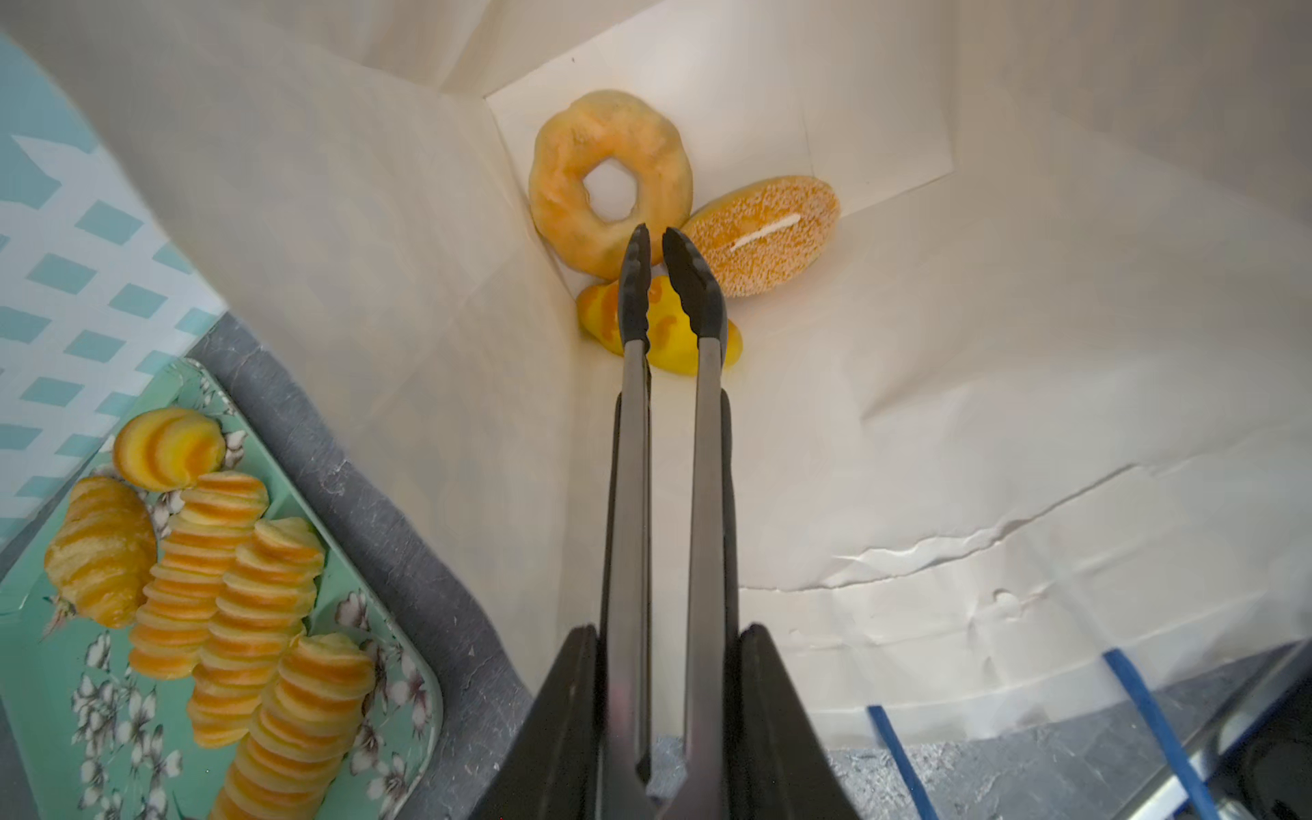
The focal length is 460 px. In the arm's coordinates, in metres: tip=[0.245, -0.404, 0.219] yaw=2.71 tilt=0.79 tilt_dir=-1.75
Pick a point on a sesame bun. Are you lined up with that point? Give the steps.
Sesame bun: pixel (758, 234)
Spot straight below the gripper: (660, 661)
Offset right in the picture ~ 0.026 m
Offset up in the picture ~ 0.175 m
Picture right, in the arm's axes = (cos(yaw), sin(yaw)) = (cos(2.71), sin(2.71)) = (-0.908, 0.418)
Picture up, in the arm's axes = (-sin(yaw), cos(yaw)) = (-0.418, -0.908)
Move = offset right * picture right + offset up * picture up = 0.026 * (-0.908, 0.418) + 0.175 * (-0.418, -0.908) = (-0.097, -0.148) m
Goal = tip + move = (0.245, -0.404) + (-0.097, -0.148) = (0.148, -0.552) m
Distance to move = sqrt((-0.097)**2 + (-0.148)**2) = 0.177 m
Lined up (within 0.02 m)? 0.177 >= 0.02, so no
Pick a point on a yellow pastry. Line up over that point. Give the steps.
Yellow pastry: pixel (603, 303)
Spot straight below the gripper: (660, 661)
Offset right in the picture ~ -0.068 m
Offset up in the picture ~ 0.154 m
Picture right, in the arm's axes = (cos(yaw), sin(yaw)) = (cos(2.71), sin(2.71)) = (-0.908, 0.418)
Picture up, in the arm's axes = (-sin(yaw), cos(yaw)) = (-0.418, -0.908)
Move = offset right * picture right + offset up * picture up = -0.068 * (-0.908, 0.418) + 0.154 * (-0.418, -0.908) = (-0.003, -0.168) m
Goal = tip + move = (0.245, -0.404) + (-0.003, -0.168) = (0.242, -0.572) m
Distance to move = sqrt((-0.003)**2 + (-0.168)**2) = 0.168 m
Already lined up (within 0.02 m)? 0.168 >= 0.02, so no
